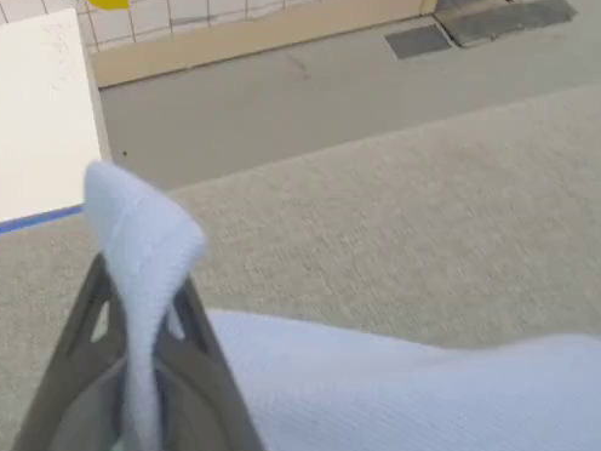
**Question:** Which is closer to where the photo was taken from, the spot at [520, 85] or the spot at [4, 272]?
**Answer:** the spot at [4, 272]

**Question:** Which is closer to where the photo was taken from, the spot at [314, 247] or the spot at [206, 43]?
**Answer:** the spot at [314, 247]

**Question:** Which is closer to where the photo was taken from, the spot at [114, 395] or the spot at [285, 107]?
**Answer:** the spot at [114, 395]

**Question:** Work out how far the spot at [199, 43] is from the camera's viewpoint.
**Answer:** approx. 0.793 metres

